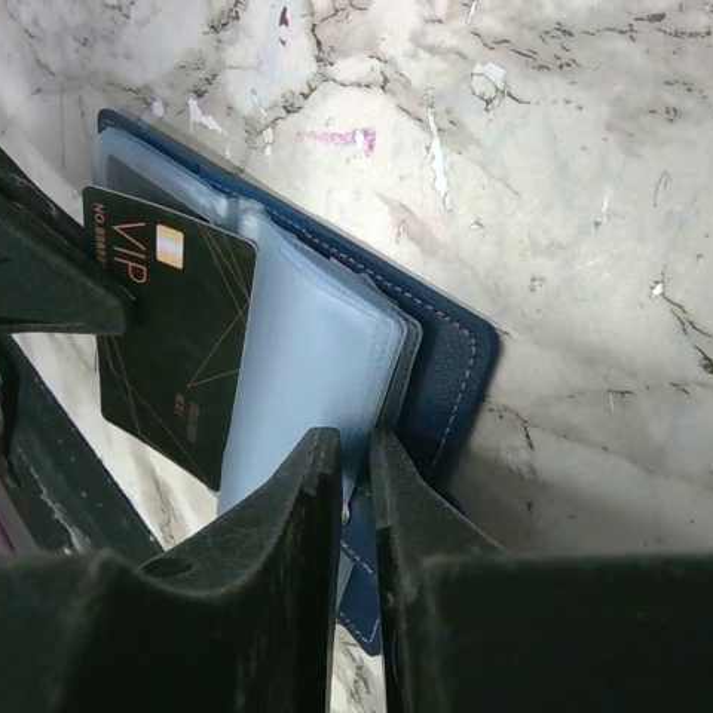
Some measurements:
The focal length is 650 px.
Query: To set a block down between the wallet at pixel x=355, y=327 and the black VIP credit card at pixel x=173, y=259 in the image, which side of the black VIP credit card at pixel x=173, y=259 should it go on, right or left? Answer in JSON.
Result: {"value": "right"}
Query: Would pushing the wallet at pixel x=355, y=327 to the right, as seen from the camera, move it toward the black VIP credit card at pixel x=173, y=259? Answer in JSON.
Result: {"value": "no"}
